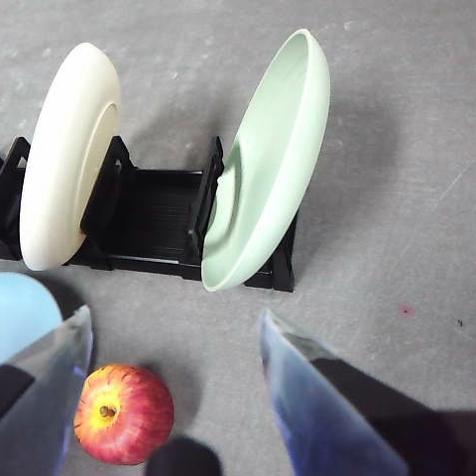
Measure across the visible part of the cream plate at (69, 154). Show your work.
True size ~ 18.0 cm
Edges: (34, 269), (100, 49)
Apparent size = sqrt((100 - 34)**2 + (269 - 49)**2) = 230 px
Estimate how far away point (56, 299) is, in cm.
45.2
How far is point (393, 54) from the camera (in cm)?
47.6
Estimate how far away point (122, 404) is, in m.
0.313
